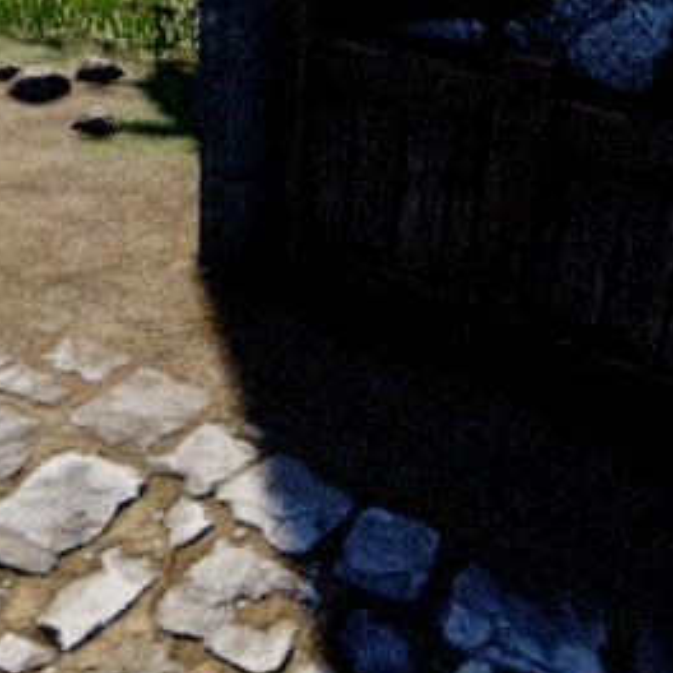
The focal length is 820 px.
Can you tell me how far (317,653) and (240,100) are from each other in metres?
1.84

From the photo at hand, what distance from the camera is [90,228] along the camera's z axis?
3737 millimetres

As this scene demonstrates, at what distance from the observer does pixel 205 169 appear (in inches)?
127

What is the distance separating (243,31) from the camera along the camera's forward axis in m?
2.85

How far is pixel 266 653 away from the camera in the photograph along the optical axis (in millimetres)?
2119

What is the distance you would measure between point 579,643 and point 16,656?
1.27 m

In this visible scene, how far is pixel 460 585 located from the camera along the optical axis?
7.41 feet

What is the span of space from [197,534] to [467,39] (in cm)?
167

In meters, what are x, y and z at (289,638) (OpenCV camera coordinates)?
(-0.08, 0.67, 2.15)

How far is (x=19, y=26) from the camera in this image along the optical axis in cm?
624

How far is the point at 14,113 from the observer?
4788 millimetres

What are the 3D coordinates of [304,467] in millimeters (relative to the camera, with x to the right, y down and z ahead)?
(-67, 353, 2593)

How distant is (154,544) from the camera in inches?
93.3

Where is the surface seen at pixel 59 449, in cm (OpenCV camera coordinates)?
(-75, 28, 265)

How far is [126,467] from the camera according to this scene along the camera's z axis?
2.59 metres
